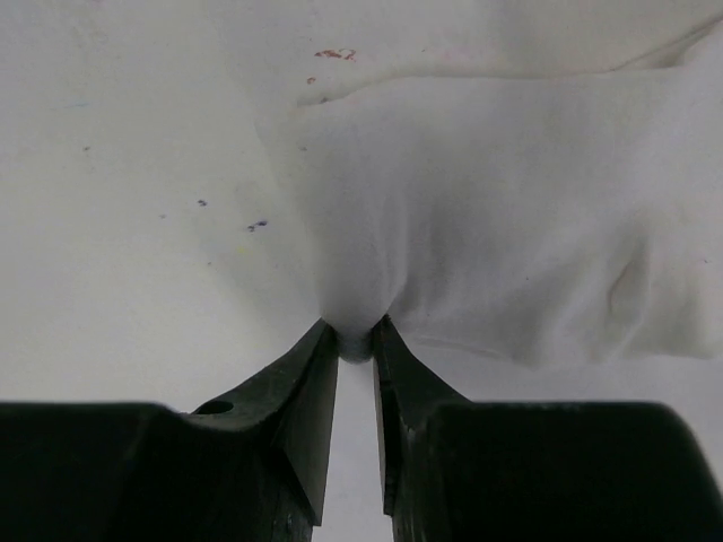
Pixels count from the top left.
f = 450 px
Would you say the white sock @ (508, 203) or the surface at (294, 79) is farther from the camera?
white sock @ (508, 203)
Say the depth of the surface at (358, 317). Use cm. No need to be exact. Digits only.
15
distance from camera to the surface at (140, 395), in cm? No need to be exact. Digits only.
18
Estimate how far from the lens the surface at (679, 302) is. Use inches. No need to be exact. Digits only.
6
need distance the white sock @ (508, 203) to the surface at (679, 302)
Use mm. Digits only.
74
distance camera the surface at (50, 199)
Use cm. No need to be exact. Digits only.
12
